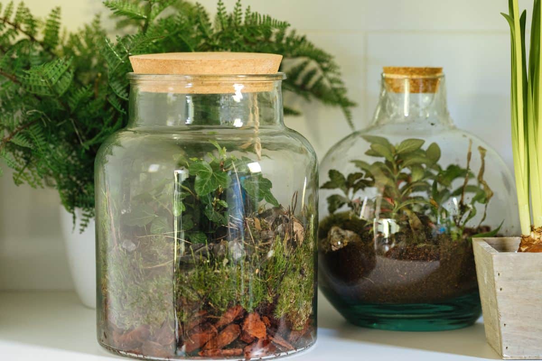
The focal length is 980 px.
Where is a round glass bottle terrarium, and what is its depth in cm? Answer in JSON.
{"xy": [409, 210], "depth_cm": 100.2}
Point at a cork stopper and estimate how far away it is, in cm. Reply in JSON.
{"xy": [207, 71], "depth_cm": 91.7}
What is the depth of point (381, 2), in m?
1.213
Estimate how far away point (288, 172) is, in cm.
95.1
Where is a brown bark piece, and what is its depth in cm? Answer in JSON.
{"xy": [221, 352], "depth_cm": 91.1}
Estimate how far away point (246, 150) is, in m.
0.927
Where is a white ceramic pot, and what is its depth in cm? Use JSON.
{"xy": [81, 257], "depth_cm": 114.1}
